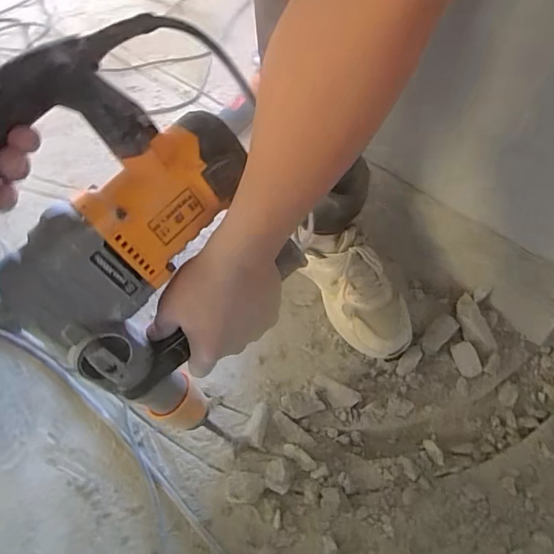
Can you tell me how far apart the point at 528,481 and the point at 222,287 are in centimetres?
49.6

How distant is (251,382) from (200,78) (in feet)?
2.659

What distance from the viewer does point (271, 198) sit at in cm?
32.6

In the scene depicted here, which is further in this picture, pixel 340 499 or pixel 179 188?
pixel 340 499

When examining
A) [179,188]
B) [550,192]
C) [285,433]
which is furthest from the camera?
[285,433]

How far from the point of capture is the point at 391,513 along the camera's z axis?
1.827 feet

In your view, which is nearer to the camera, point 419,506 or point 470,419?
point 419,506

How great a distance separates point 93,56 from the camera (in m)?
0.312

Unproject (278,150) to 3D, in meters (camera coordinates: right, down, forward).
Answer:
(0.001, -0.086, 0.309)

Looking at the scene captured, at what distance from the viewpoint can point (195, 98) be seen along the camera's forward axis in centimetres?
112.5

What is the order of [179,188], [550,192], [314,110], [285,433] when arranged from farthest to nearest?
1. [285,433]
2. [550,192]
3. [179,188]
4. [314,110]

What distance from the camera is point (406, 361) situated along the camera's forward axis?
2.181ft

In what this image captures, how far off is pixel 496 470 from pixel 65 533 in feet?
1.772

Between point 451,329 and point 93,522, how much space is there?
1.834 ft

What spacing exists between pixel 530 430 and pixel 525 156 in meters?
0.380

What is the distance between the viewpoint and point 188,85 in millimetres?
1117

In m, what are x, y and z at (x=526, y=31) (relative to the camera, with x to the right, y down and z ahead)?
(0.249, -0.245, 0.455)

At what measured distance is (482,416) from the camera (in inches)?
25.99

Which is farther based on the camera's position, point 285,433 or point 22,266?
point 285,433

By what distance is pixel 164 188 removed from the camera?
1.167 feet

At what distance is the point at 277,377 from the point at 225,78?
80.7cm

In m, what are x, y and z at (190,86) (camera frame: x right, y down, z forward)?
(-0.213, -0.469, 1.119)

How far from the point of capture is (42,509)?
550mm
